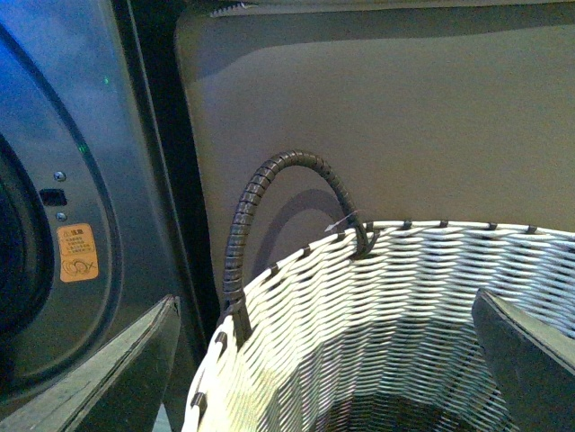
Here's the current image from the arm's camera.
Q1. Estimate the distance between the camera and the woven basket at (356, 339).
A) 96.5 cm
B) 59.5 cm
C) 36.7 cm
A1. C)

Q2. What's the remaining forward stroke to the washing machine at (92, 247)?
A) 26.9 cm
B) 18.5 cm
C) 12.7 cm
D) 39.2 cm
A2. B)

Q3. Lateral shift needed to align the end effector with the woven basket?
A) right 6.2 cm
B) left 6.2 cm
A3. A)

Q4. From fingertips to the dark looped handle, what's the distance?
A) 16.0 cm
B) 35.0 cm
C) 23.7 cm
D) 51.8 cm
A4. A)

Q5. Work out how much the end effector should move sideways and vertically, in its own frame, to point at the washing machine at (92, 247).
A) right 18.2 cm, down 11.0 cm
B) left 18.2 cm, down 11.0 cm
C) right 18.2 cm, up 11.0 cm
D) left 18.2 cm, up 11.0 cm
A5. B)

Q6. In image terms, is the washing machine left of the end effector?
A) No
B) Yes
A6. B)

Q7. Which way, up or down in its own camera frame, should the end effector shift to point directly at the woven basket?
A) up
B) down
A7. B)

